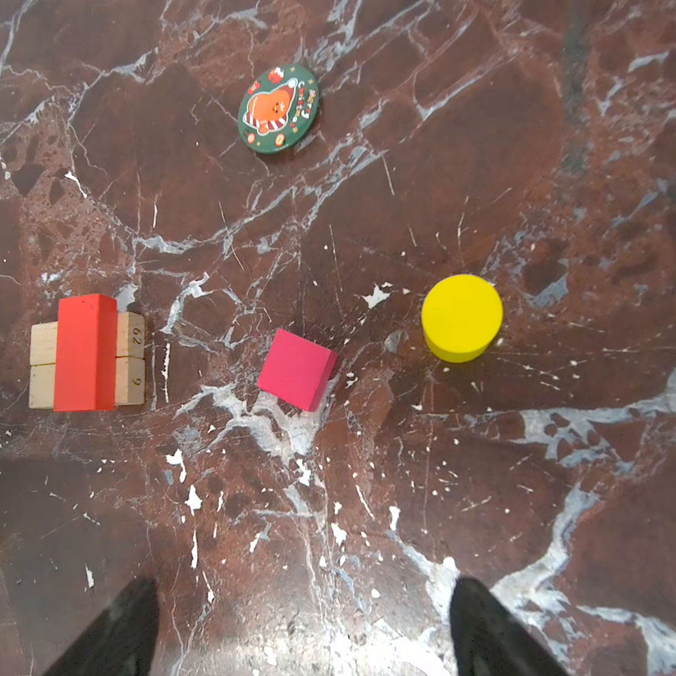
Prompt: In a horizontally flipped copy of this photo, which side would the yellow cylinder at (x=464, y=305) be on compared with the red block at (x=299, y=363), right or left?
Response: left

Prompt: To widen the gap between the red block at (x=299, y=363) and the yellow cylinder at (x=464, y=305) by moving only the yellow cylinder at (x=464, y=305), should it be shoved left or right in the image?
Response: right

